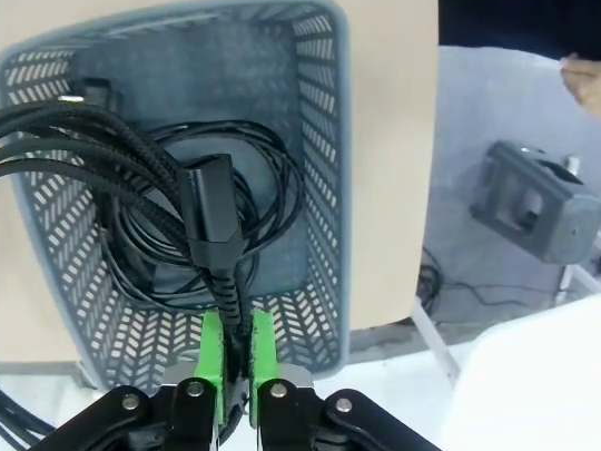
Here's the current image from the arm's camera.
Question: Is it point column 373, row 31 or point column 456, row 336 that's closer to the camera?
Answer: point column 373, row 31

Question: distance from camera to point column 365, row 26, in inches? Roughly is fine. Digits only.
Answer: 13

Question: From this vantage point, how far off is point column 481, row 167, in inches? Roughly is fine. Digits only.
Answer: 55

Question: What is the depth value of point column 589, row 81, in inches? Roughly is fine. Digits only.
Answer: 17

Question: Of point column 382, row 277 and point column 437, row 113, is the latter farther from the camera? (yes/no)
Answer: yes

